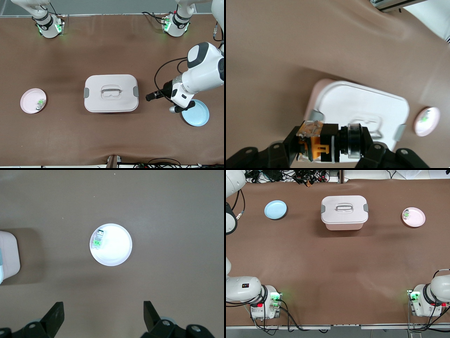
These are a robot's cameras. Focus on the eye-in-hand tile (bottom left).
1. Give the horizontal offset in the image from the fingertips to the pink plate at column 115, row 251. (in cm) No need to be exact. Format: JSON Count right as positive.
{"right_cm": 3}
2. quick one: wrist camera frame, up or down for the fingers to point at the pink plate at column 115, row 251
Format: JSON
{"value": "up"}
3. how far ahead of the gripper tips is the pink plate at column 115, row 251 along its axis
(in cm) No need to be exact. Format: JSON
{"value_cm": 45}
